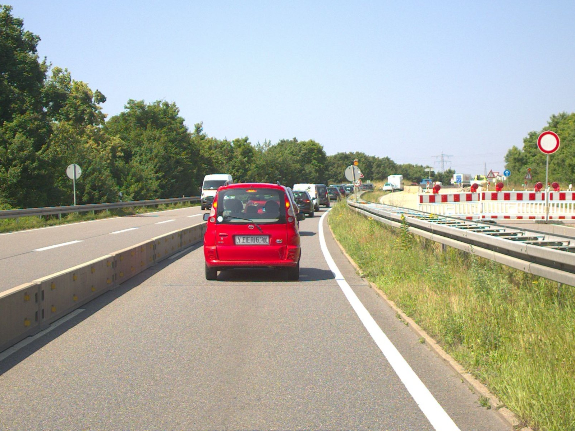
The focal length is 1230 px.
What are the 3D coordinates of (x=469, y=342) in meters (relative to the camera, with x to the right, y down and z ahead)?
(1.66, 1.15, 11.26)

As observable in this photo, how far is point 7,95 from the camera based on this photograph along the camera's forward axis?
64.3 metres

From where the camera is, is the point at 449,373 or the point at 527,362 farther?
the point at 449,373

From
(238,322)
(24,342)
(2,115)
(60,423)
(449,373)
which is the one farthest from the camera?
(2,115)

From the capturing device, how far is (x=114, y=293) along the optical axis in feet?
59.0

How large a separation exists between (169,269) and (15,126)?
138 feet

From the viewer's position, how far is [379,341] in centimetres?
1256

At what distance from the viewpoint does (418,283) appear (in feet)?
56.8

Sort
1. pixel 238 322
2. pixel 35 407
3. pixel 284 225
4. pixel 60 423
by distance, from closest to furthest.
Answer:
pixel 60 423 < pixel 35 407 < pixel 238 322 < pixel 284 225

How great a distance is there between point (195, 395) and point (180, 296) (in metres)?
8.63

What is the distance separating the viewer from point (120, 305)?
1638 cm

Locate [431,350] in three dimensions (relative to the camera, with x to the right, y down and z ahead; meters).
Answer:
(1.39, 1.29, 11.88)

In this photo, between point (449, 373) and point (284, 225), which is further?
point (284, 225)

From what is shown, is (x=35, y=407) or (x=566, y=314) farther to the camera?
(x=566, y=314)

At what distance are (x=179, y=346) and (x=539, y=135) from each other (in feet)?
98.5

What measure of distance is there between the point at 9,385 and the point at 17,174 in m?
53.1

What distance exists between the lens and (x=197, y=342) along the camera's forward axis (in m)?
12.3

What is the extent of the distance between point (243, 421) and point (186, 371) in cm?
223

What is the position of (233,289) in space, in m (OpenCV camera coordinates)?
(-0.83, 1.14, 18.92)

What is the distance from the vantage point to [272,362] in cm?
1100

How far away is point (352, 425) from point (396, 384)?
5.79ft

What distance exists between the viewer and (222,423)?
26.7 ft

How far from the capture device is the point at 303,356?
11431mm
